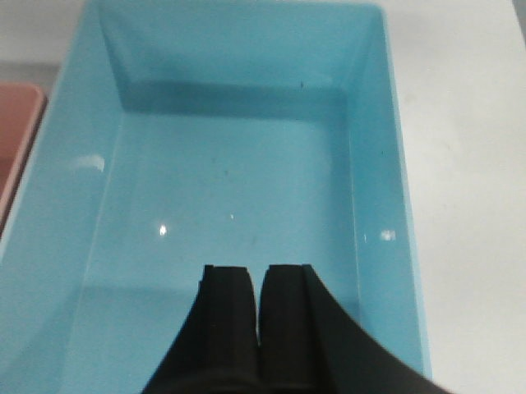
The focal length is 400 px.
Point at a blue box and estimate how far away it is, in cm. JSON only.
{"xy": [222, 131], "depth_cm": 40.0}
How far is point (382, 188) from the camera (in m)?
0.292
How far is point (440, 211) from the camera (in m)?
0.382
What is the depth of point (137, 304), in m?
0.321
